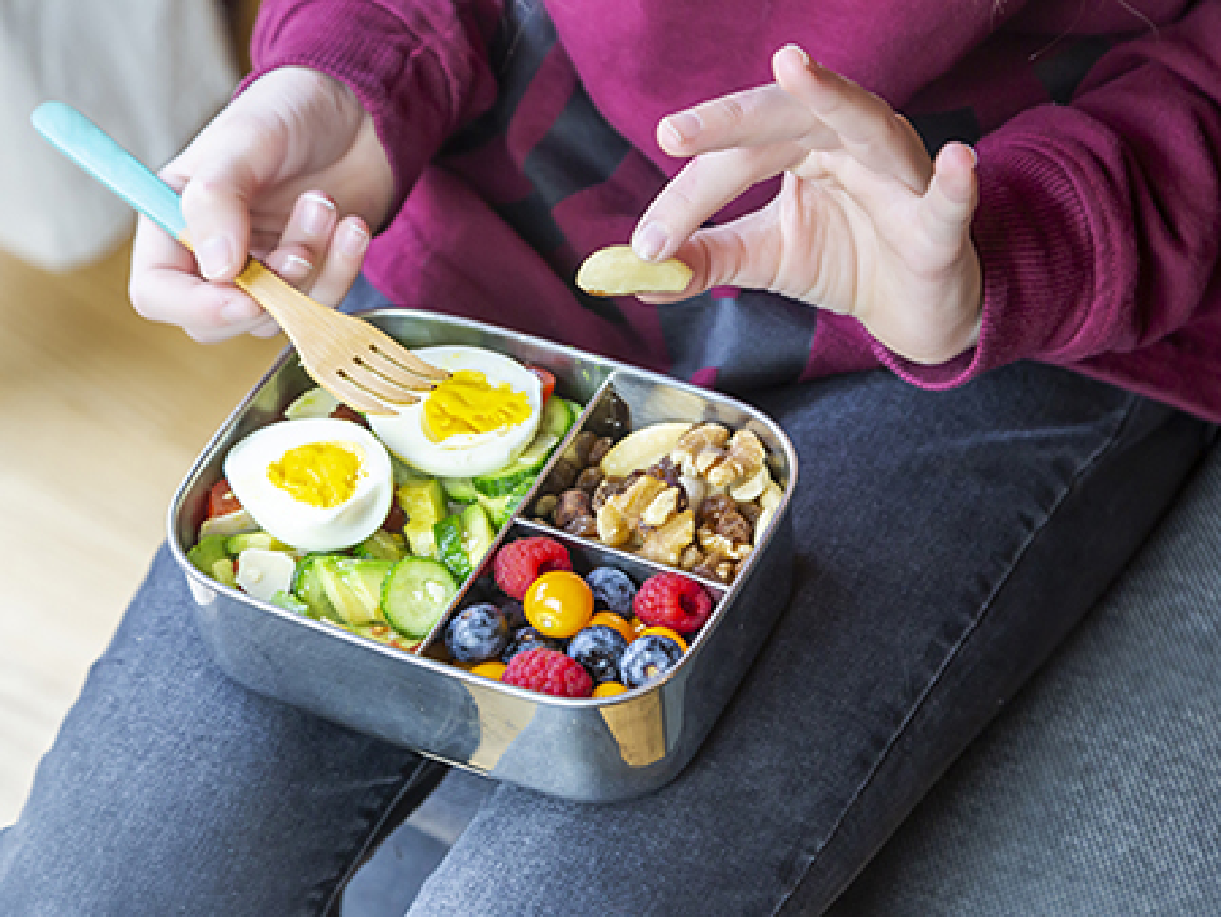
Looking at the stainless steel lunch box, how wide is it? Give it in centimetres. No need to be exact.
approx. 14 centimeters
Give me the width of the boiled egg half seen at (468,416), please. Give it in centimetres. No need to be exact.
approx. 5 centimeters
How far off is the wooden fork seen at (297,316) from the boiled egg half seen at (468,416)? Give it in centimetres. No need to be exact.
approx. 7 centimeters
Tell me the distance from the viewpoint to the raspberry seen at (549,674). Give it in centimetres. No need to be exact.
approx. 55 centimeters
